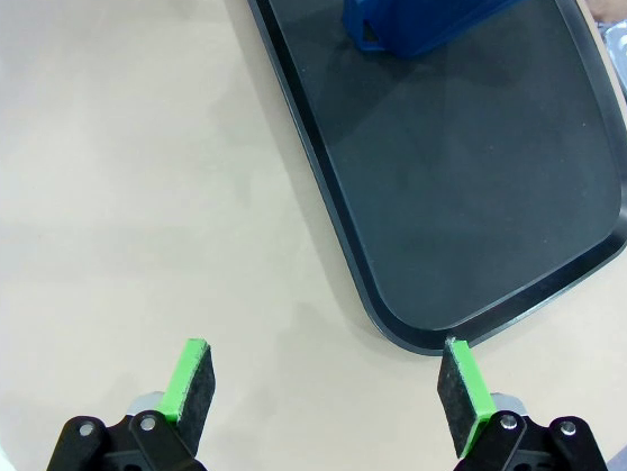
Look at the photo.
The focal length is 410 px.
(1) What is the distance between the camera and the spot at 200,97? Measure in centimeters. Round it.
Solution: 23
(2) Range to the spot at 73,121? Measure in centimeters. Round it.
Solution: 22
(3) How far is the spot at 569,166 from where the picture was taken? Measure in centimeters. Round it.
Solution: 26
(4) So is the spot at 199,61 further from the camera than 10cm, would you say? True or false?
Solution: true
